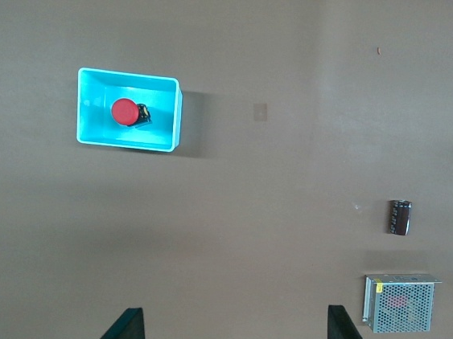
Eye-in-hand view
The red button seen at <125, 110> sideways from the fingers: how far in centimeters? left 18.1
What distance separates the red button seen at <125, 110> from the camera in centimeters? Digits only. 44.7
